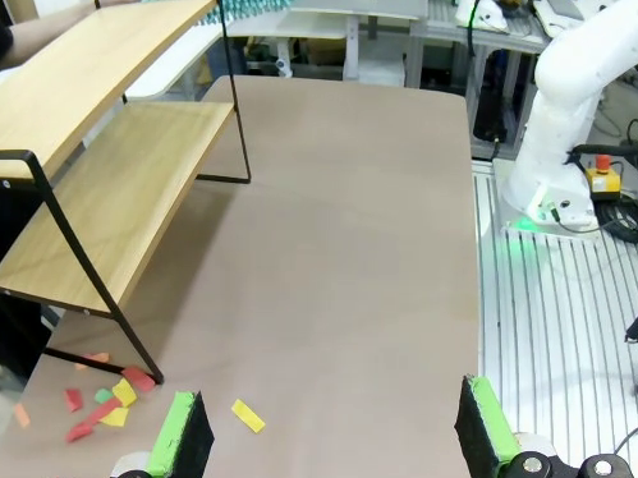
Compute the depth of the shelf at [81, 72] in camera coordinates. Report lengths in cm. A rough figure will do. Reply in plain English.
From the lens, the shelf at [81, 72] is about 42 cm away.
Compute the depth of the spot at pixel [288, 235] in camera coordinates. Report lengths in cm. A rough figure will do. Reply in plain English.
From the lens, the spot at pixel [288, 235] is about 72 cm away.
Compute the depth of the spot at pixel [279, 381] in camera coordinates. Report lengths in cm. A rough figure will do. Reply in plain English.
From the lens, the spot at pixel [279, 381] is about 55 cm away.
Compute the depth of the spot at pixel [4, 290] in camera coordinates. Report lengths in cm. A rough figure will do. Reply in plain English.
From the lens, the spot at pixel [4, 290] is about 46 cm away.
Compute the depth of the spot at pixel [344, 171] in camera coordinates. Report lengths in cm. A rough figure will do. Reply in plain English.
From the lens, the spot at pixel [344, 171] is about 83 cm away.
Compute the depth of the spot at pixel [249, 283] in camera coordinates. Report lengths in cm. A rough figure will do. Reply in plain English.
From the lens, the spot at pixel [249, 283] is about 66 cm away.
